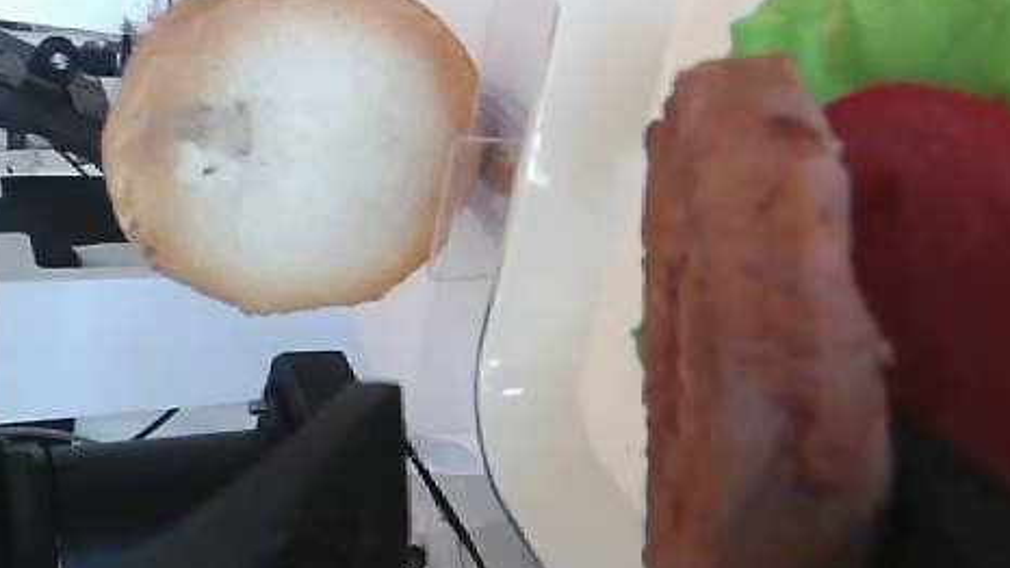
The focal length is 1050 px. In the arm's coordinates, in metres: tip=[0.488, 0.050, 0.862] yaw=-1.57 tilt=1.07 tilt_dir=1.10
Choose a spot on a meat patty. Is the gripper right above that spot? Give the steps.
Meat patty: at (768, 484)
Going straight down, the gripper lands at: (966, 416)
Error right in the picture ≈ 0.031 m, after correcting for the viewing angle (in raw pixels, the point is left of the landing spot)
Error up in the picture ≈ 0.002 m
Picture right, in the arm's axes = (cos(yaw), sin(yaw)) = (cos(-1.57), sin(-1.57)) = (0.001, -1.000)
Picture up, in the arm's axes = (-sin(yaw), cos(yaw)) = (1.000, 0.001)
Move = error right × picture right + error up × picture up = 0.031 × (0.001, -1.000) + 0.002 × (1.000, 0.001) = (0.002, -0.031) m
New position = tip + move = (0.488, 0.050) + (0.002, -0.031) = (0.490, 0.019) m
Length of the move = √(0.002² + (-0.031)²) = 0.031 m
Lined up (within 0.02 m)? 0.031 ≥ 0.02, so no
